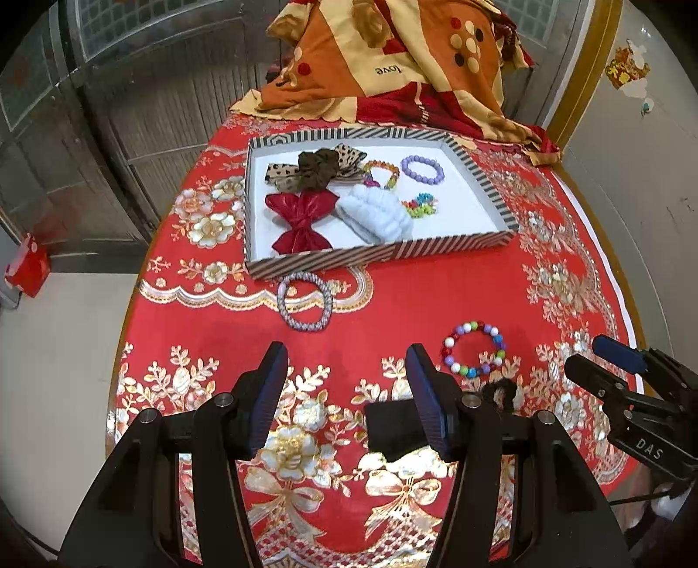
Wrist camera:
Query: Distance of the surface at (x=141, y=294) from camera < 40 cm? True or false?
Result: True.
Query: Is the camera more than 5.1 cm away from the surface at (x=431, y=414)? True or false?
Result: True.
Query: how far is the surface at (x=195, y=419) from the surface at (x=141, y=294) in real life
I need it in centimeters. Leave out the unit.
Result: 24.7
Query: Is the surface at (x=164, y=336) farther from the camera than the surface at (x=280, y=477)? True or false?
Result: True.
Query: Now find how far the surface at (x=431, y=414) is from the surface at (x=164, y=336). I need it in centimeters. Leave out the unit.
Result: 26.0
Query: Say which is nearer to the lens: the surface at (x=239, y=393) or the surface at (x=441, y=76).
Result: surface at (x=239, y=393)
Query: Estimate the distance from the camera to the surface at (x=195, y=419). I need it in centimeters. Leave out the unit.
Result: 6.5
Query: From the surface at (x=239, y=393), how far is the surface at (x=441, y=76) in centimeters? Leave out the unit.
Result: 62.3
